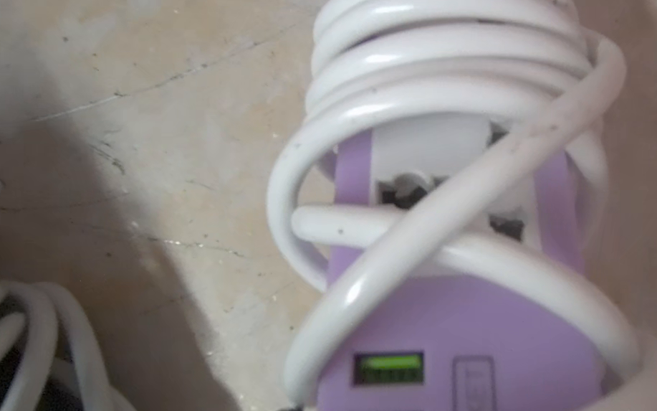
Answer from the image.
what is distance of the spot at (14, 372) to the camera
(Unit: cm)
About 16.9 centimetres.
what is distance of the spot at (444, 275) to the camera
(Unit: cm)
About 8.3 centimetres.
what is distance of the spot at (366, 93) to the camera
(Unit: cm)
About 9.3 centimetres.
